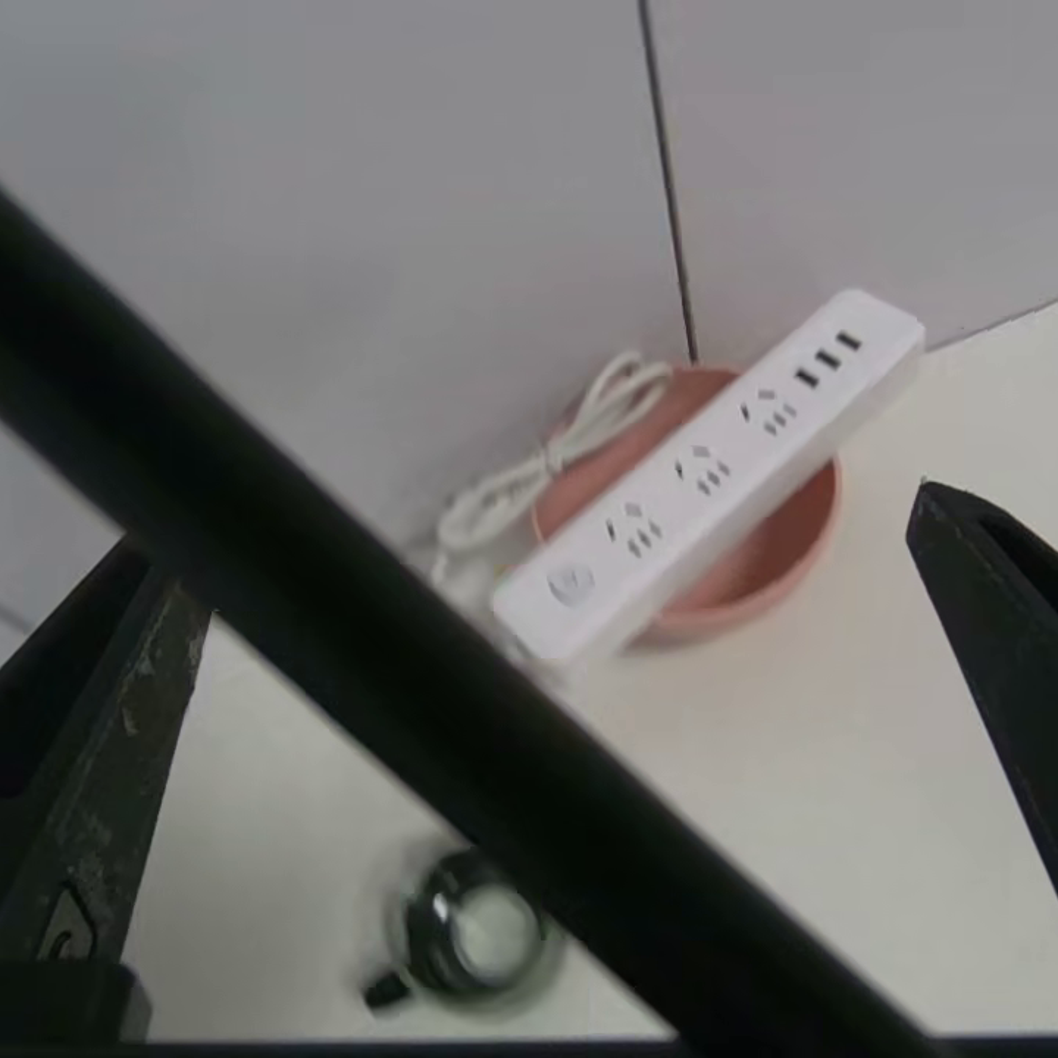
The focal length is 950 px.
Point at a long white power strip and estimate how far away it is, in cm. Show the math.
Position in the image: (582, 597)
Endpoints: (676, 434), (754, 525)
Apparent size = √((754 - 676)² + (525 - 434)²) = 120 px
Real size ≈ 5.4 cm
Distance = focal length · real size / apparent size = 950 · 5.4 / 120 = 42.8 cm
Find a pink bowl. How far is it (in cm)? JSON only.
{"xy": [758, 570], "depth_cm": 48.0}
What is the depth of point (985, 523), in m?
0.113
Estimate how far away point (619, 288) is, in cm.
46.0
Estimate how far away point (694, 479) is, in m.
0.423
